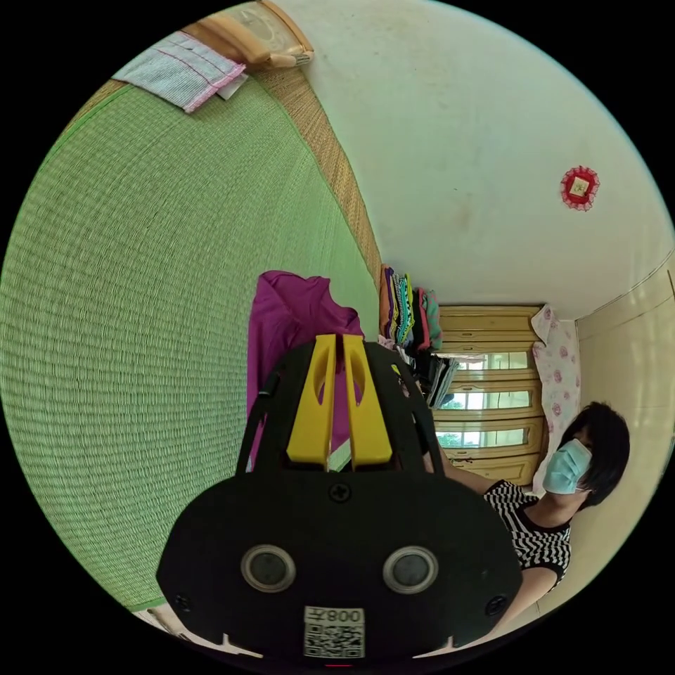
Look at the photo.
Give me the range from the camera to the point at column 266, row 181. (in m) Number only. 0.206
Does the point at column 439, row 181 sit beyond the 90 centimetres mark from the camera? no
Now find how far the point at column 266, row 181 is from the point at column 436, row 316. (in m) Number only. 1.297
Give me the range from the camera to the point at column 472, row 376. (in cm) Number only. 145.1
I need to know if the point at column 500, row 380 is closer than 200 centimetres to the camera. yes
